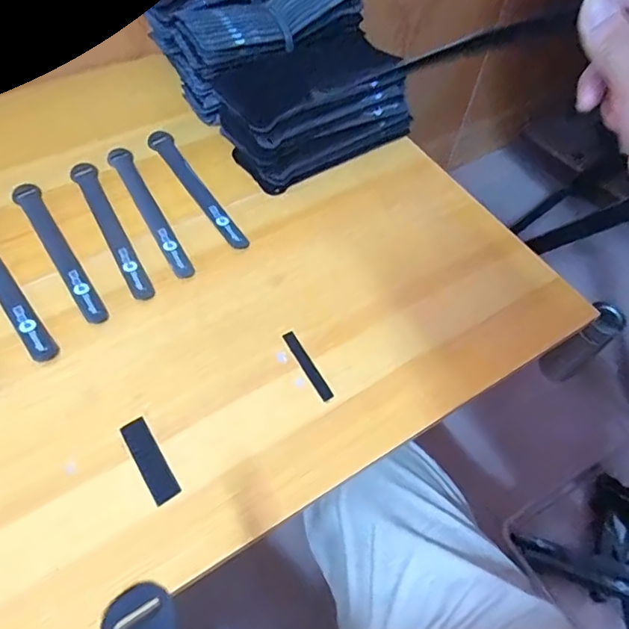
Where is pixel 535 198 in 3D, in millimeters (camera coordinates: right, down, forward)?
(565, -296, 1274)

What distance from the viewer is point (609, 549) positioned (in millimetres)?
807

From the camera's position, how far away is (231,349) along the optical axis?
0.434 m

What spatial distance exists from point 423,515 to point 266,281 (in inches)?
10.30

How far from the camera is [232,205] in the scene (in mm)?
524

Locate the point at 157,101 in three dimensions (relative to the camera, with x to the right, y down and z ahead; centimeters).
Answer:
(-18.9, -25.7, 60.2)

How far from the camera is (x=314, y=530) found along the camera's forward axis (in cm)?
52.8

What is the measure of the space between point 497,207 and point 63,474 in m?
1.298

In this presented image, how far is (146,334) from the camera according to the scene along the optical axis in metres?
0.437

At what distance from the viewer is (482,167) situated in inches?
52.45

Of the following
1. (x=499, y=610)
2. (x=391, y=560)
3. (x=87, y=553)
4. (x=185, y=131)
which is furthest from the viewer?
(x=185, y=131)

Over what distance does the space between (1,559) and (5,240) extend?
0.973 feet

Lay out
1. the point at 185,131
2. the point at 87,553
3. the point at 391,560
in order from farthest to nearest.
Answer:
the point at 185,131
the point at 391,560
the point at 87,553

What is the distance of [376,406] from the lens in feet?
1.348

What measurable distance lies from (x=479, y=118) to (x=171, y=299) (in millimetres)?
1037

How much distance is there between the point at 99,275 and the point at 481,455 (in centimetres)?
74.7

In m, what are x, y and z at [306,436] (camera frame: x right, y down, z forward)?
(-0.006, 0.097, 0.395)

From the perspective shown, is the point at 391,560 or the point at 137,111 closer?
the point at 391,560

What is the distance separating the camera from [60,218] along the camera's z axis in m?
0.502

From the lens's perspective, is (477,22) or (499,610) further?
(477,22)

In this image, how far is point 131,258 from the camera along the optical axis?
0.477 metres

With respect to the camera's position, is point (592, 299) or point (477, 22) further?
point (592, 299)

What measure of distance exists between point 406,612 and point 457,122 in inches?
46.20
